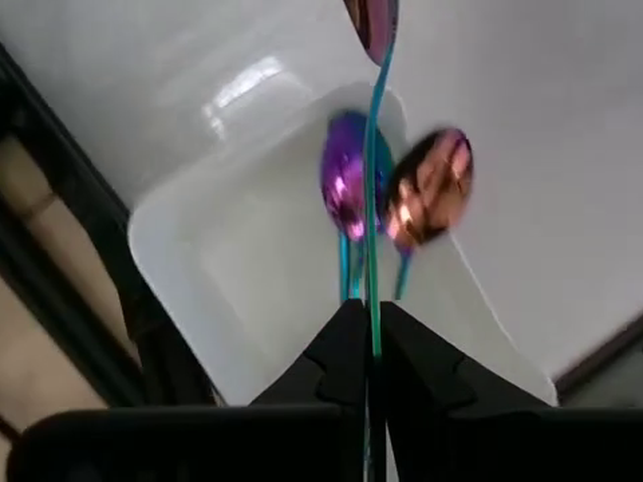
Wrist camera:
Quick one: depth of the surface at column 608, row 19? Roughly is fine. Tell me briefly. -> Roughly 11 in from the viewpoint.
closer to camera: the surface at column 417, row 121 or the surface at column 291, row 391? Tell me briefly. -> Should be the surface at column 291, row 391.
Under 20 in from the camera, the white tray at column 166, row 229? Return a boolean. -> true
